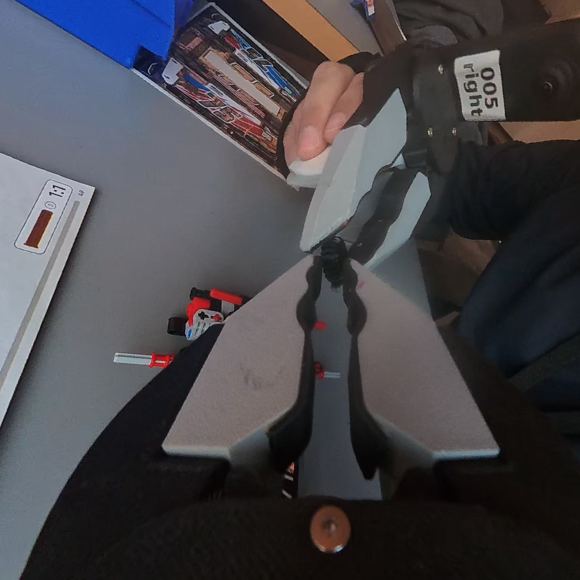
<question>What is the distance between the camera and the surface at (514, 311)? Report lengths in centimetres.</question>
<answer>Approximately 28.4 centimeters</answer>
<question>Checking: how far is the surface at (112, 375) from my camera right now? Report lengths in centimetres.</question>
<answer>Approximately 17.6 centimeters</answer>
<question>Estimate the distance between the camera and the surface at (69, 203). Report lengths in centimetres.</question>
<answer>Approximately 20.3 centimeters</answer>
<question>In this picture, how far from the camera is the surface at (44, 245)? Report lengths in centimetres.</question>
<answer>Approximately 18.6 centimeters</answer>
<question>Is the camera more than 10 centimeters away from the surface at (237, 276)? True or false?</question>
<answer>True</answer>
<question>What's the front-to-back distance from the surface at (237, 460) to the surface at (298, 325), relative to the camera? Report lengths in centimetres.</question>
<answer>Approximately 3.0 centimeters</answer>
